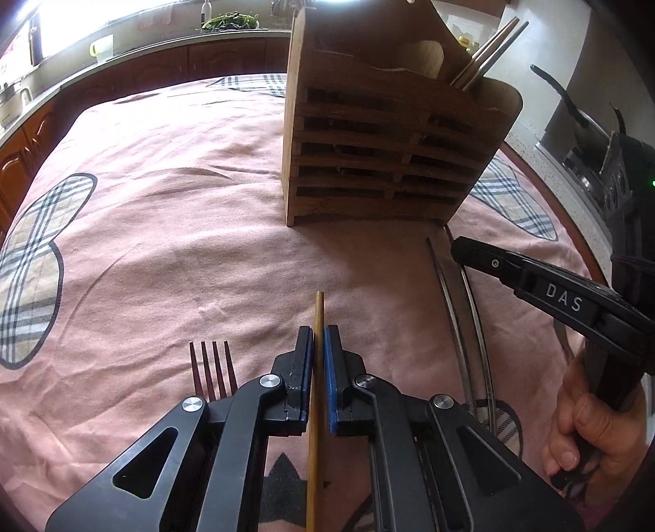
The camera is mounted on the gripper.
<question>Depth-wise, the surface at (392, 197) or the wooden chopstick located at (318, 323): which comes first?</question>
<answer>The wooden chopstick located at (318, 323) is the nearer one.</answer>
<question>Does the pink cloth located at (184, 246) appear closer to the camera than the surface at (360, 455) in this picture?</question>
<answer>Nope</answer>
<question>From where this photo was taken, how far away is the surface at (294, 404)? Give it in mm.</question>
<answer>The depth is 67 millimetres.</answer>
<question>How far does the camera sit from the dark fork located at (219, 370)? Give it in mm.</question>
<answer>It's about 111 millimetres away.</answer>
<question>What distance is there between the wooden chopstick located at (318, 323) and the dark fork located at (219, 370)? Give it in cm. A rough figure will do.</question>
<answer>Roughly 6 centimetres.</answer>
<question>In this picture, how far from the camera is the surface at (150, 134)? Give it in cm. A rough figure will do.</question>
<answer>About 22 centimetres from the camera.</answer>
